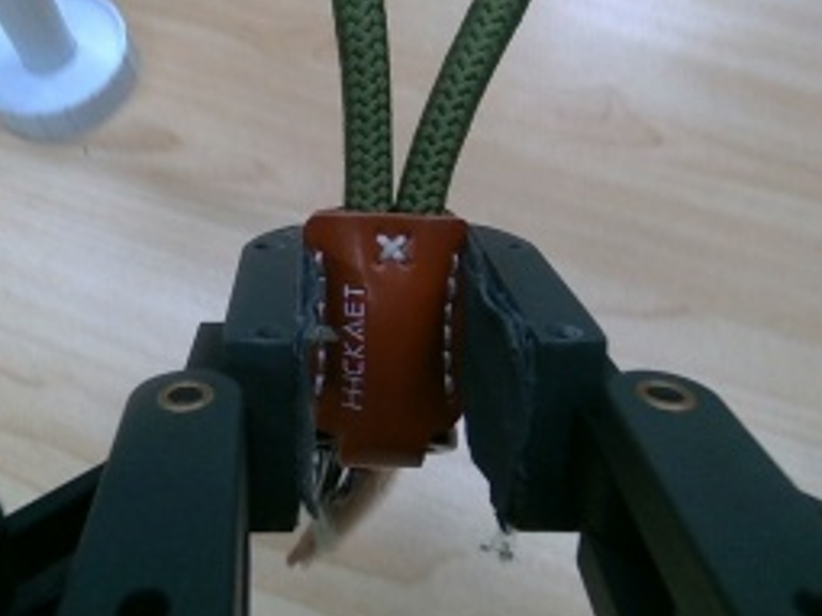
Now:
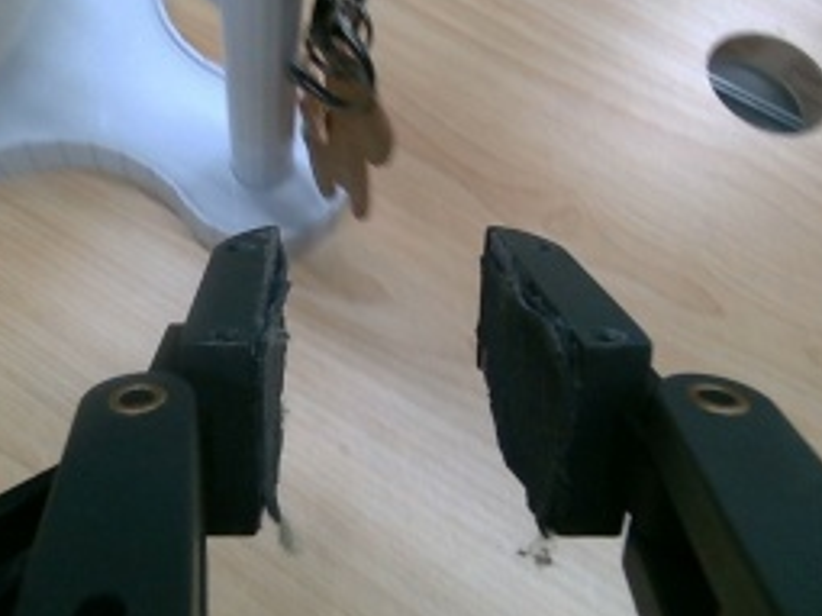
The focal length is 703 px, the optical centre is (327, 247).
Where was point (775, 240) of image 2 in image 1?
[522, 27]
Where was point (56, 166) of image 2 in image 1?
out of view
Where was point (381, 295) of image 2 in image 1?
[176, 142]
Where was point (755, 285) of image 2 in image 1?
[507, 68]
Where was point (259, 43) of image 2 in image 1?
out of view
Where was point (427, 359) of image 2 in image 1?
[220, 185]
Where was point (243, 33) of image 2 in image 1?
out of view
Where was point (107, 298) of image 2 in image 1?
out of view
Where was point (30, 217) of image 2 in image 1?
out of view
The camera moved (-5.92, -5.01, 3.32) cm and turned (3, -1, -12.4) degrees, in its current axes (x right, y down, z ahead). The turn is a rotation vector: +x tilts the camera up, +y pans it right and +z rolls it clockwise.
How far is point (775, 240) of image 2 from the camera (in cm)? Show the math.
In image 1: (522, 27)
Lens distortion: small
Without the rotation = (522, 27) rotated by (-3, 1, 12.4) degrees = (571, 113)
Shift in x = 571 - 775 = -204 px
Pixels from centre = 571 - 327 = 244 px
Depth = (focal length * move right - pixels from centre * move ahead) / shift = (703 * (-5.92) - 244 * 3.32) / (-204) = (-4161.76 - 810.08) / (-204) = -4971.84 / (-204) = 24.4 cm
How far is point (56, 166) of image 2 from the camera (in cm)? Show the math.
In image 1: out of view, so can't triangulate
Depth by eye ~ 23.1 cm
